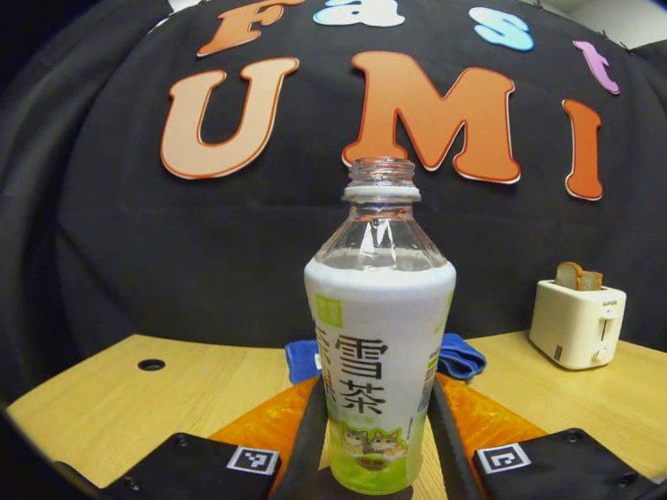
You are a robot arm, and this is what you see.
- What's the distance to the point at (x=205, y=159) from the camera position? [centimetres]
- 39.8 centimetres
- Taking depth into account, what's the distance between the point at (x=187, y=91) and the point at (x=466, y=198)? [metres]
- 0.519 metres
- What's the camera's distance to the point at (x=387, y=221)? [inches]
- 3.8 inches
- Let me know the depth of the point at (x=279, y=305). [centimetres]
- 44.6 centimetres
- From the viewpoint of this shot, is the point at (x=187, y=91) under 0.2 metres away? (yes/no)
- no
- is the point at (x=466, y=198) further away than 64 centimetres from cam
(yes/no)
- no
